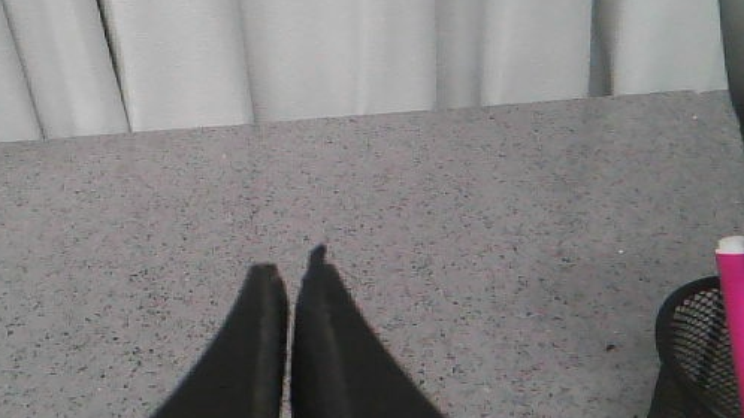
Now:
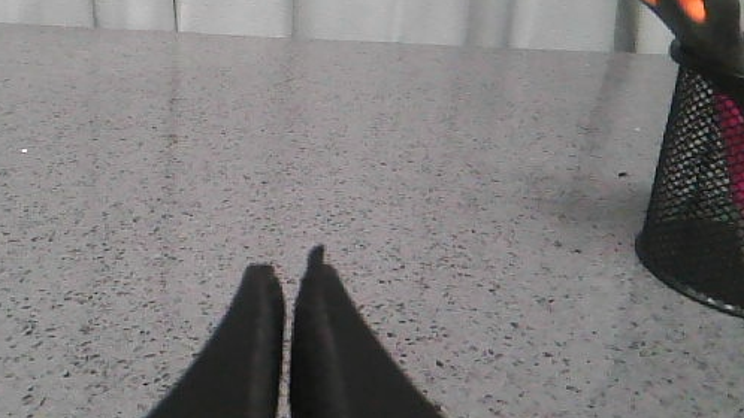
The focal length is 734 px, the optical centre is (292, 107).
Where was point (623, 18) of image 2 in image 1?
[598, 60]
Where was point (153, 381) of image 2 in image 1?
out of view
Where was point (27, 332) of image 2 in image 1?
out of view
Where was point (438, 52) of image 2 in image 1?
[407, 127]
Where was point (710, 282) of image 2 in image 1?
out of view
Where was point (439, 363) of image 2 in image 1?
out of view
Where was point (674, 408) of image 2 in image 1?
out of view
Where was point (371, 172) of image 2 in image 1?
hidden
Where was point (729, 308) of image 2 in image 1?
out of view
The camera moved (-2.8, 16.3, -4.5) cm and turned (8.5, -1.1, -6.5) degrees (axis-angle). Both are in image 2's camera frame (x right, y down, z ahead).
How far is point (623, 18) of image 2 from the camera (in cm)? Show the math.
Same point in image 1: (598, 60)
Lens distortion: small
Without the rotation = (598, 60) rotated by (-8.5, 1.1, 6.5) degrees = (613, 205)
Parallax in y = 205 - 18 = 187 px
Pixels from centre = 205 - 107 = 98 px
Depth = (focal length × move down - pixels from centre × move ahead) / parallax = (734 × 16.3 - 98 × (-4.5)) / 187 = (11964.2 - (-441)) / 187 = 12405.2 / 187 = 66.3 cm
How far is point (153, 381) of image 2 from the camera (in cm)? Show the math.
Same point in image 1: out of view, so can't triangulate
Estimated depth ≈ 24.0 cm
